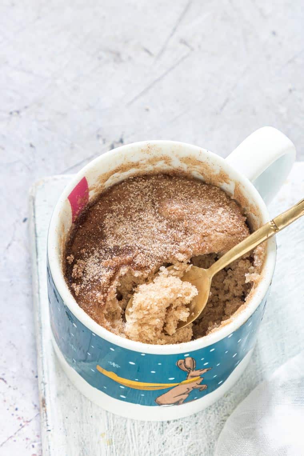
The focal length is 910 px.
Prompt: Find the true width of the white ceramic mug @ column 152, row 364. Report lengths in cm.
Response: 8.7 cm.

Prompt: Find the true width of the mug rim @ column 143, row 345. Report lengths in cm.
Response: 8.1 cm.

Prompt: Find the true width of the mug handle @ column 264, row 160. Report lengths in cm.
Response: 3.0 cm.

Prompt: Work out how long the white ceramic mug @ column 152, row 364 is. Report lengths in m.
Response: 0.124 m.

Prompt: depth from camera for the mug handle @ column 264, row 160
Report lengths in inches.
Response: 13.9 in.

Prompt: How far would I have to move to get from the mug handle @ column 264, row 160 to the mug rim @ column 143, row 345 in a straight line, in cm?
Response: 8.9 cm.

